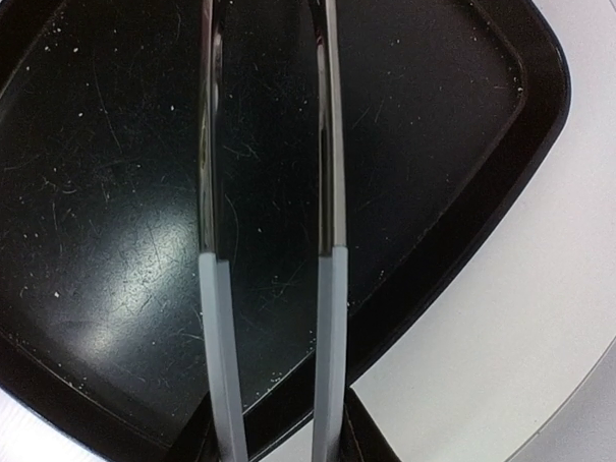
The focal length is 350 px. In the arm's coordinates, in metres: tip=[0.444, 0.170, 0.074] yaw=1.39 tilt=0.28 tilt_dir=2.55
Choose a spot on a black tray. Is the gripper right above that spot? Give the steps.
Black tray: pixel (82, 323)
Where the gripper would land: (262, 305)
Error right in the image: about -0.096 m
Error up in the image: about -0.009 m
Image right, in the arm's axes = (cos(yaw), sin(yaw)) = (cos(1.39), sin(1.39)) = (0.180, 0.984)
Image up, in the arm's axes = (-sin(yaw), cos(yaw)) = (-0.984, 0.180)
Move = error right * image right + error up * image up = -0.096 * (0.180, 0.984) + (-0.009) * (-0.984, 0.180) = (-0.008, -0.096) m
New position = tip + move = (0.444, 0.170) + (-0.008, -0.096) = (0.436, 0.074) m
Distance to move = sqrt((-0.008)^2 + (-0.096)^2) = 0.096 m
Lined up (within 0.02 m)? 0.096 >= 0.02, so no
